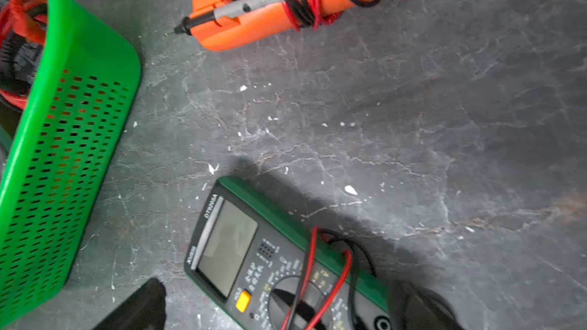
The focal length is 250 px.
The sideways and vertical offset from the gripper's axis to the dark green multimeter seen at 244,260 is 1.1 inches left and 2.4 inches down.
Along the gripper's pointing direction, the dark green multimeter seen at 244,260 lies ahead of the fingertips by 2.6 inches.
